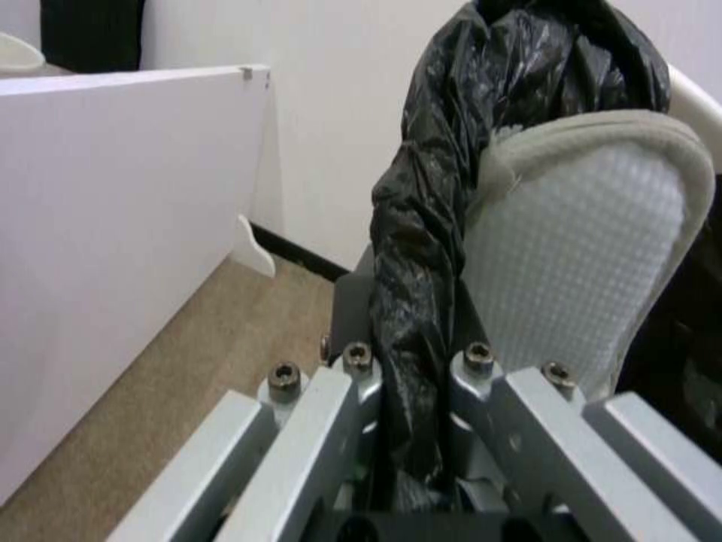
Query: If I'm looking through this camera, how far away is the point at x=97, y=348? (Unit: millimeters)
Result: 574 millimetres.
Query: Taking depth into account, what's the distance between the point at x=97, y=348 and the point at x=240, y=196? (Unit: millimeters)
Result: 524 millimetres.
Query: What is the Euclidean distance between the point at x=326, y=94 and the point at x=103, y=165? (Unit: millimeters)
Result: 659 millimetres.
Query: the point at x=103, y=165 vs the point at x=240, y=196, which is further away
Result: The point at x=240, y=196.
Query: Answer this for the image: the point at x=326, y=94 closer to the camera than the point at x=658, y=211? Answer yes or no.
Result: No.
